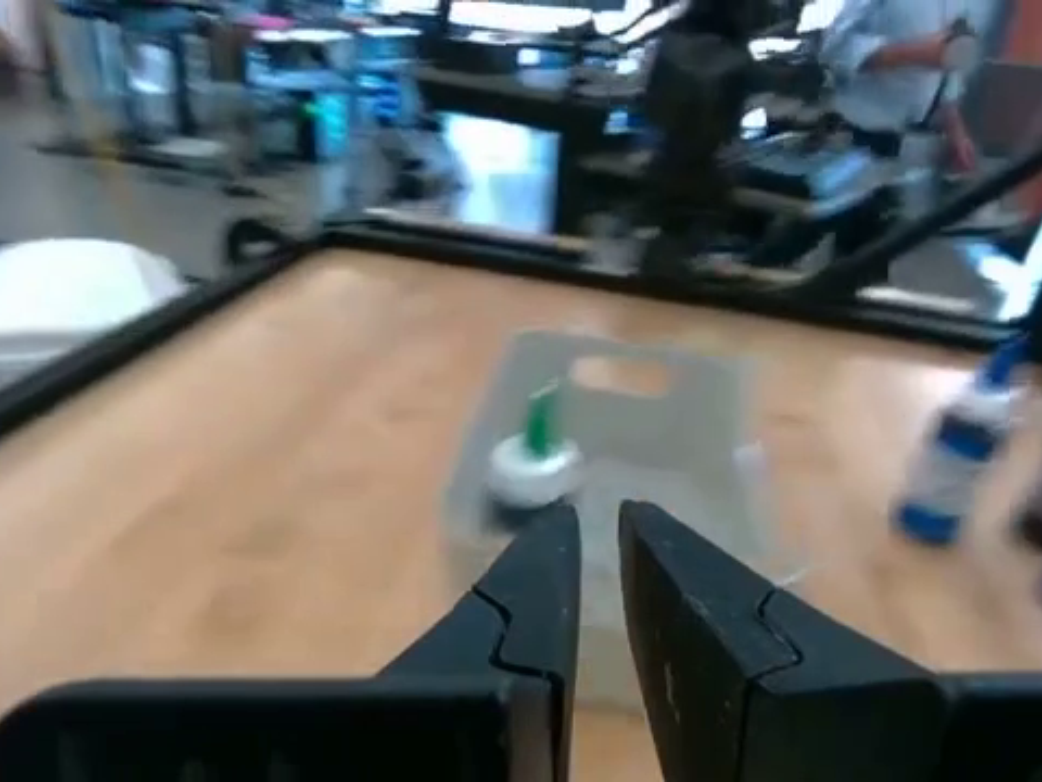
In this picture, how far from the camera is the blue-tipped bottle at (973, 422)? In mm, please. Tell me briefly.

It's roughly 368 millimetres from the lens.

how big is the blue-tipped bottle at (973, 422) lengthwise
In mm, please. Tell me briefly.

I'd put the blue-tipped bottle at (973, 422) at 120 millimetres.

